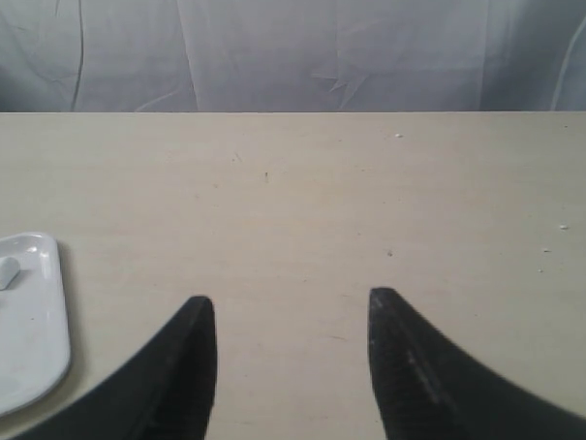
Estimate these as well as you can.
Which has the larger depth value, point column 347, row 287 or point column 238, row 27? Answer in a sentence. Of the pair point column 347, row 287 and point column 238, row 27, the one farther out is point column 238, row 27.
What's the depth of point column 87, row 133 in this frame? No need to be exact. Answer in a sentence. Point column 87, row 133 has a depth from the camera of 65 cm.
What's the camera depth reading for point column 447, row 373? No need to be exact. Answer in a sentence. The distance between the lens and point column 447, row 373 is 8 cm.
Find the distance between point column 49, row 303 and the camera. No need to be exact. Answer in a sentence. Point column 49, row 303 sits 37 cm from the camera.
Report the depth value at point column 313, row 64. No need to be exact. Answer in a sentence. Looking through the camera, point column 313, row 64 is about 78 cm away.
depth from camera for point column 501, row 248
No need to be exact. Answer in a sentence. The distance between the lens and point column 501, row 248 is 42 cm.
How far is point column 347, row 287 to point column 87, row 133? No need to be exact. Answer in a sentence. The direct distance between point column 347, row 287 and point column 87, row 133 works out to 45 cm.
